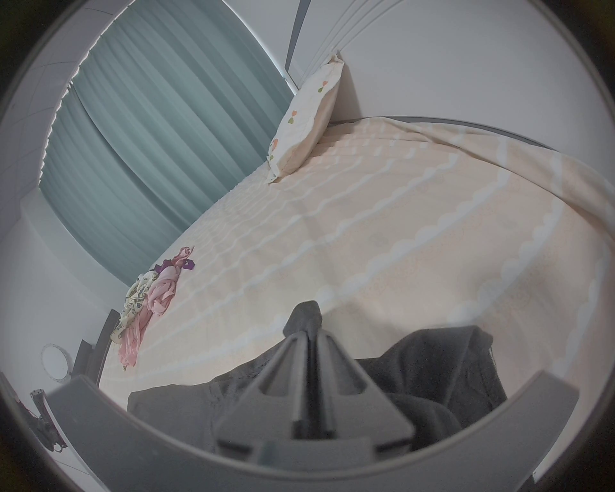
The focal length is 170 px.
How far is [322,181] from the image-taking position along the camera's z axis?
12.85 inches

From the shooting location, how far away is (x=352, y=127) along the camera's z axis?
0.465 meters

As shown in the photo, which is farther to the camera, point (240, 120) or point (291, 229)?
point (240, 120)

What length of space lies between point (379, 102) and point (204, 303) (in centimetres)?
59.7

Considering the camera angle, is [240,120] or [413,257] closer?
[413,257]

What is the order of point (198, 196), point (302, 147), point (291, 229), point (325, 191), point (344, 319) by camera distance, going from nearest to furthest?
point (344, 319) → point (291, 229) → point (325, 191) → point (302, 147) → point (198, 196)

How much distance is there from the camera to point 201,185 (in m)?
1.306

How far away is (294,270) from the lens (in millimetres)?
196

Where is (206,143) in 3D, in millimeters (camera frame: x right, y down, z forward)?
(-836, -856, 1117)

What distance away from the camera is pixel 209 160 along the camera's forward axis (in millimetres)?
1206

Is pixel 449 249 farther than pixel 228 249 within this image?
No

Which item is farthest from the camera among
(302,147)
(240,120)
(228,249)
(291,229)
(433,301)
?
(240,120)

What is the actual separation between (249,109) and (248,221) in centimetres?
126.6

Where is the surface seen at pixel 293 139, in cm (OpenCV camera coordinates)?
(-4.0, -30.9, 42.7)

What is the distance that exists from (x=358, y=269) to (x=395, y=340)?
0.234 ft

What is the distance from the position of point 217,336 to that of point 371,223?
24.5cm

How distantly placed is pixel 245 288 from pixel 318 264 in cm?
11.4

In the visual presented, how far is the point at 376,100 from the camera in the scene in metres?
0.317

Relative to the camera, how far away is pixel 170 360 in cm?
20.8

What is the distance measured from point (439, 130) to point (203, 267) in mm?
576

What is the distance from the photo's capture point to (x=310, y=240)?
0.219m

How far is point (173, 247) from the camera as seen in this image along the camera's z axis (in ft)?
3.445

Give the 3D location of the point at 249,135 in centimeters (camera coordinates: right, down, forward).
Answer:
(-48.2, -92.1, 118.2)
